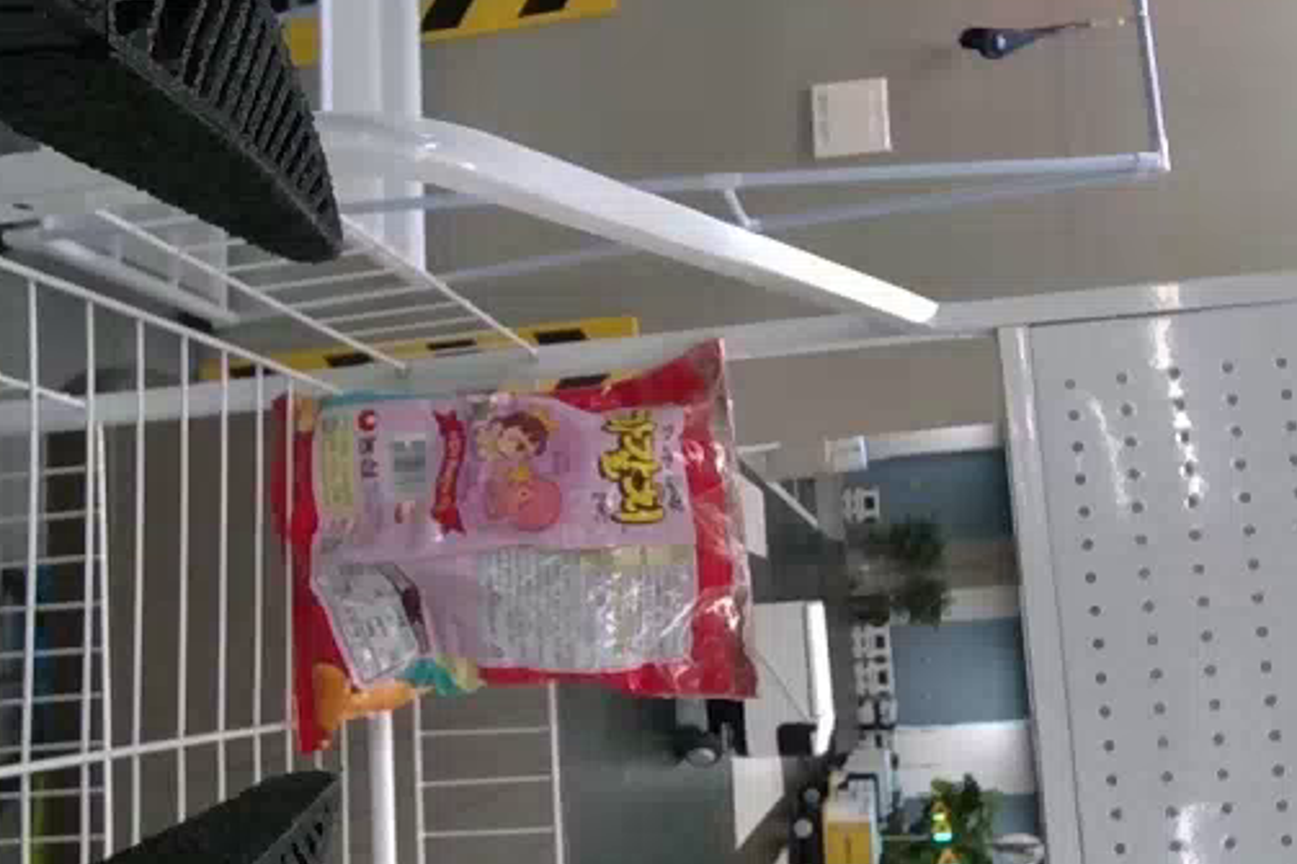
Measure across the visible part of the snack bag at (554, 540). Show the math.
True span ≈ 20.6 cm
Edges: (294, 573), (739, 518)
Apparent span = √((739 − 294)² + (573 − 518)²) = 448 px
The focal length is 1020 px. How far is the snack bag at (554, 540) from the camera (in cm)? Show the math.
Distance = focal length × true span ÷ apparent span = 1020 × 20.6 ÷ 448 = 46.9 cm
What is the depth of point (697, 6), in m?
1.631
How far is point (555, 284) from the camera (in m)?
1.623
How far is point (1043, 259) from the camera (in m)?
1.490
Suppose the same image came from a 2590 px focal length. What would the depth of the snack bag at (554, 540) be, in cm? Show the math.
Distance = focal length × true span ÷ apparent span = 2590 × 20.6 ÷ 448 = 119.1 cm
